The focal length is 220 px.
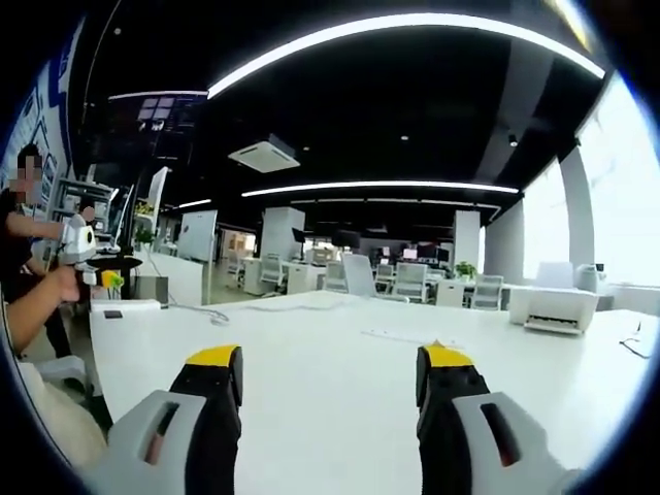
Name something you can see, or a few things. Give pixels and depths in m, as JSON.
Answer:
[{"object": "broad white tabletop", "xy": [310, 361], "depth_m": 0.362}, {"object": "long white power strip", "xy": [407, 335], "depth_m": 0.543}]

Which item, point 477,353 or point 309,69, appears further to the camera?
point 309,69

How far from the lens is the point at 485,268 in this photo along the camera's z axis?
15.664 ft

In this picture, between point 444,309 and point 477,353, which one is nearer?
point 477,353

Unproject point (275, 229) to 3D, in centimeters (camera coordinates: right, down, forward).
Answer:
(-125.6, -49.5, 498.5)

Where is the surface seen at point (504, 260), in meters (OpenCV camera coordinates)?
(4.004, 0.225, 3.775)

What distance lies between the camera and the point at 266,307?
0.704 metres

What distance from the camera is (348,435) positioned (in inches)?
6.74

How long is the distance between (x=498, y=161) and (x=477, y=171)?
531 millimetres

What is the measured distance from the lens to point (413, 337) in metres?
0.529

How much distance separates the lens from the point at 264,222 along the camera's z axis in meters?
4.981

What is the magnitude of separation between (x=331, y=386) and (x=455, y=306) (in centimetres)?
300.0

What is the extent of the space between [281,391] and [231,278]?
496.9 centimetres

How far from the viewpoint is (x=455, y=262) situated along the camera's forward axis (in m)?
4.815

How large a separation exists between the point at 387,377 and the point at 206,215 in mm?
2613

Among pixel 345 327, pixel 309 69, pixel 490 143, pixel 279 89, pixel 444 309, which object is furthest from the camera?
pixel 490 143

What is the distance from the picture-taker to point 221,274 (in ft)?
15.020

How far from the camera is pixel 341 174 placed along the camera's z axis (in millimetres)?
4197
